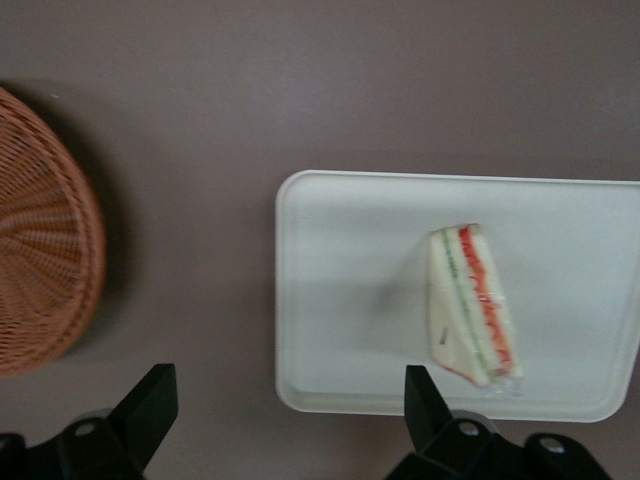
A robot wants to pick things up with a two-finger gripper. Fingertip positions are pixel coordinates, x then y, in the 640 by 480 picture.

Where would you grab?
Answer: [[439, 374], [528, 337]]

